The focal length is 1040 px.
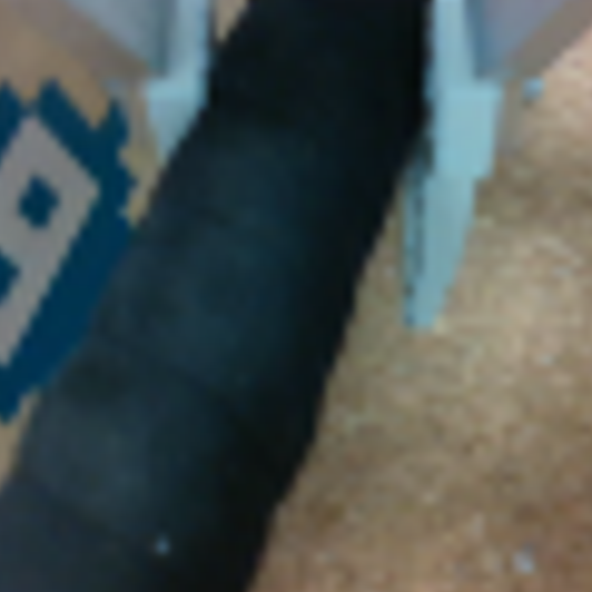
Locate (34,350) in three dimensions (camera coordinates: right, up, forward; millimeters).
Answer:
(-43, -9, 176)

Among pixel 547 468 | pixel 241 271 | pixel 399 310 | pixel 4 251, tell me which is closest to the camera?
pixel 241 271

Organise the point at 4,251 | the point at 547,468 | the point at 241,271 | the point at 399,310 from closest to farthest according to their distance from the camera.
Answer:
1. the point at 241,271
2. the point at 4,251
3. the point at 547,468
4. the point at 399,310

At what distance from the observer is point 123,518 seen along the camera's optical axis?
124 millimetres

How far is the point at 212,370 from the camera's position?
0.130m

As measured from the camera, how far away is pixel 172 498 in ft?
0.409

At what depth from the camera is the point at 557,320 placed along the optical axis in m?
0.279

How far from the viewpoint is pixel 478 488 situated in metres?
0.264

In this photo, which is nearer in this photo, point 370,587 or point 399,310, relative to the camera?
point 370,587

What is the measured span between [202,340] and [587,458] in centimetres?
15.6

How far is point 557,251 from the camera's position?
29.0 centimetres

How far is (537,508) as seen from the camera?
256 millimetres

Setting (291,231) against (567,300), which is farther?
(567,300)

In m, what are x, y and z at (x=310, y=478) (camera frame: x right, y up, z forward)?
(0.004, -0.050, 0.284)

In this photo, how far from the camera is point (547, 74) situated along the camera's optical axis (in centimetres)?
32.2

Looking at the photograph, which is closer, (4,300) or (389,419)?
(4,300)

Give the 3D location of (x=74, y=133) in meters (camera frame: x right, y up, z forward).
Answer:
(-0.038, 0.028, 0.182)

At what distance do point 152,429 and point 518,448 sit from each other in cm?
16.0

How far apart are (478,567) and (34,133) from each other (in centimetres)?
15.0

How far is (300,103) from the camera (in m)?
0.145

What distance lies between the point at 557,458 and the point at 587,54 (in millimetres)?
135
